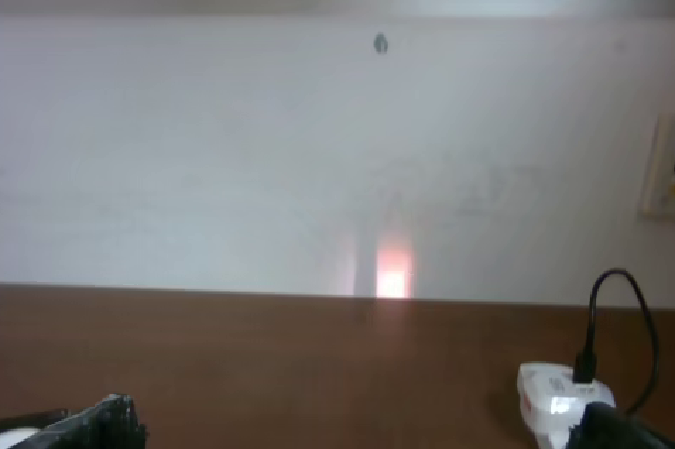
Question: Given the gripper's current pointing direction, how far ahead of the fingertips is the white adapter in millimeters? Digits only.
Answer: 216

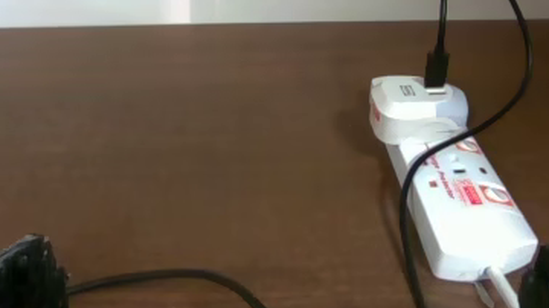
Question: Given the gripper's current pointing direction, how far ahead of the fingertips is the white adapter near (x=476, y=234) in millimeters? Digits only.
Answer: 159

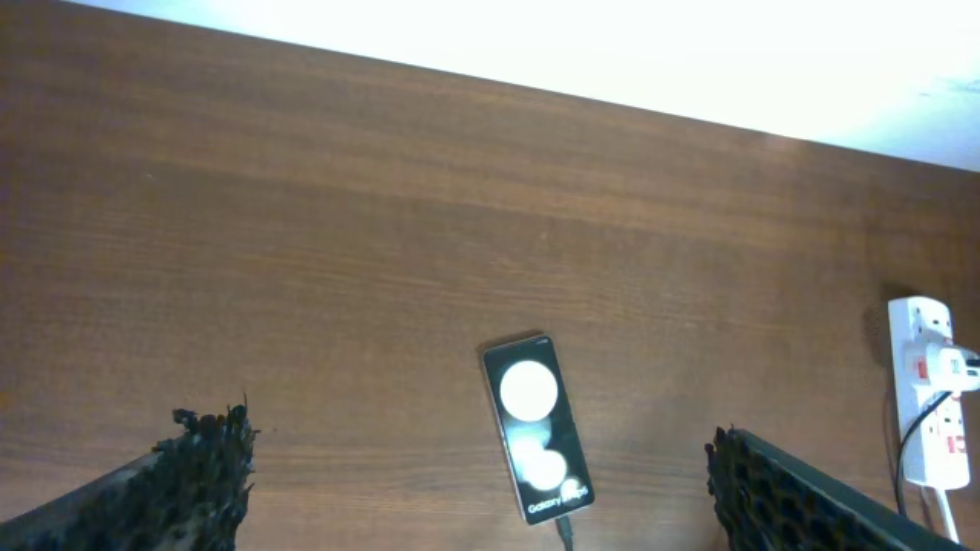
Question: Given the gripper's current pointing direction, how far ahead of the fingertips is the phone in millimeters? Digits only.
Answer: 285

